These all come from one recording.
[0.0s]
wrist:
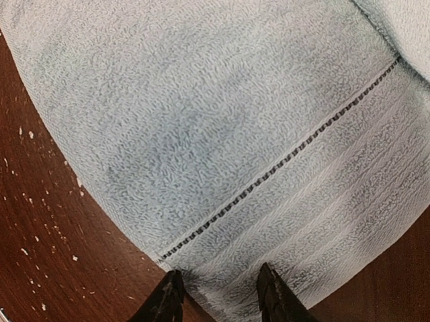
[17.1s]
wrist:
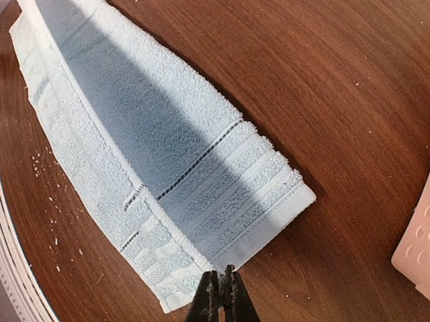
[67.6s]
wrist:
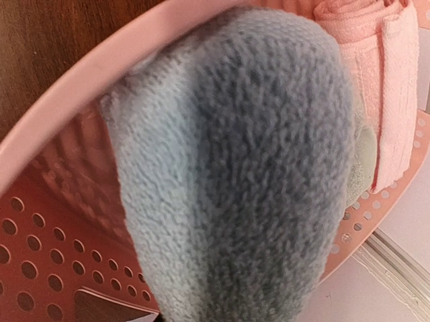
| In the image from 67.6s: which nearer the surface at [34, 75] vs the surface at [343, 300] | The surface at [34, 75] |
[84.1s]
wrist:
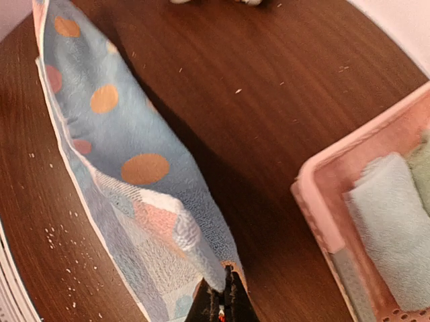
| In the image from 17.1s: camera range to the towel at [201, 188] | 16.0 cm |
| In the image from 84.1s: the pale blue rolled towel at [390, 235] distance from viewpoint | 16.2 cm |
